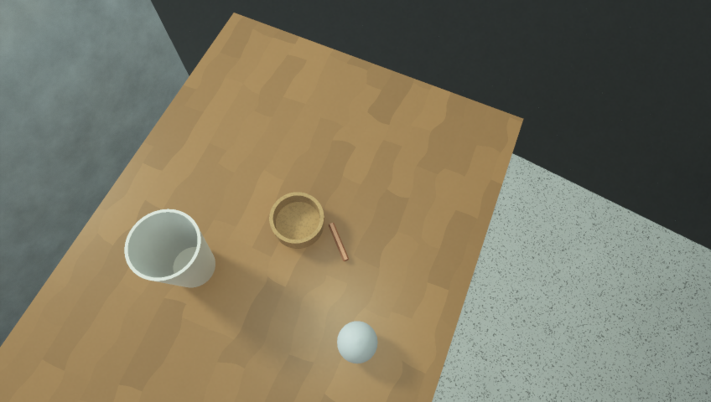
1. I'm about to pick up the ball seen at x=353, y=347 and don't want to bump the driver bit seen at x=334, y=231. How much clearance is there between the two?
73 mm.
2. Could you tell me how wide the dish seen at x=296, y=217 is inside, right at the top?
54 mm.
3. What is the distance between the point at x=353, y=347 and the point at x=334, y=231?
139 mm.
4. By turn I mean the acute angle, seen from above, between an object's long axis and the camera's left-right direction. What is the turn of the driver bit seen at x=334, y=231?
67 deg.
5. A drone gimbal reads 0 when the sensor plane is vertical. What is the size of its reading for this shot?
68 deg.
